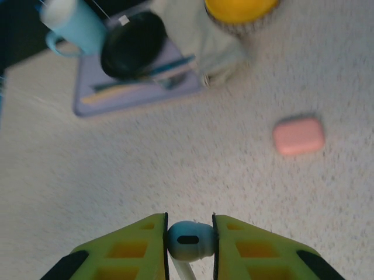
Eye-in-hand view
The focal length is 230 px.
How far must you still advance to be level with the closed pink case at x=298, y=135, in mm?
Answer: Approx. 192 millimeters.
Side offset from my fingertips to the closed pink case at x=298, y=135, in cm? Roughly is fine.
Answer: Around 14 centimeters to the right.
